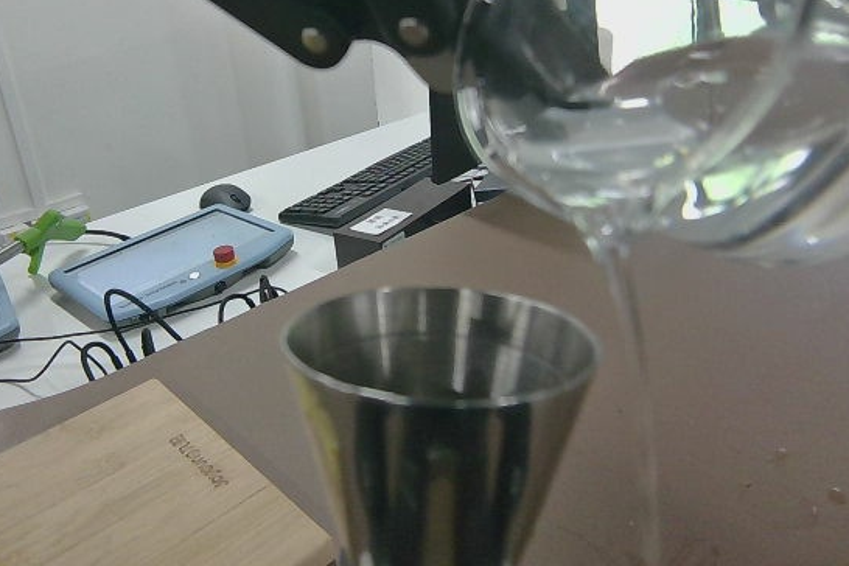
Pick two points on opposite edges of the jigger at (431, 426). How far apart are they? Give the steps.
Physical size ≈ 3.7 cm
Endpoints: (308, 426), (572, 426)
Size in the image = 572 - 308 = 264 px
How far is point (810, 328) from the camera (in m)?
0.58
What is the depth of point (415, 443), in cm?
9.0
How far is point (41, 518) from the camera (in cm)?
45.3
